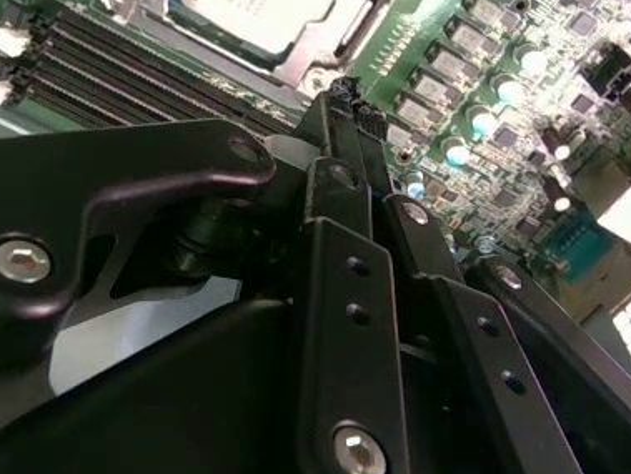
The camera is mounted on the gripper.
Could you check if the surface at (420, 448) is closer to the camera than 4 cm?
nope

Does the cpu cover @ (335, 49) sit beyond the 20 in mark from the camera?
nope

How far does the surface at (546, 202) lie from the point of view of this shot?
It's about 25.4 cm away.

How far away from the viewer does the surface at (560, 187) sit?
24.5 cm or so.

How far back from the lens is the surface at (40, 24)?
Looks like 20.4 cm.

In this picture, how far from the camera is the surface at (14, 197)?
About 7.6 cm.

